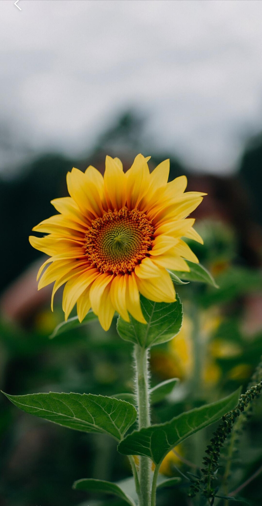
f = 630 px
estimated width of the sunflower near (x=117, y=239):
0.145m
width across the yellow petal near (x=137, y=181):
0.018m
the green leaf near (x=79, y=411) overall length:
0.096m
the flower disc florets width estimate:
0.058m
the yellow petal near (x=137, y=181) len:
0.042m
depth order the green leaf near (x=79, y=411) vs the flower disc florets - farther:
the flower disc florets
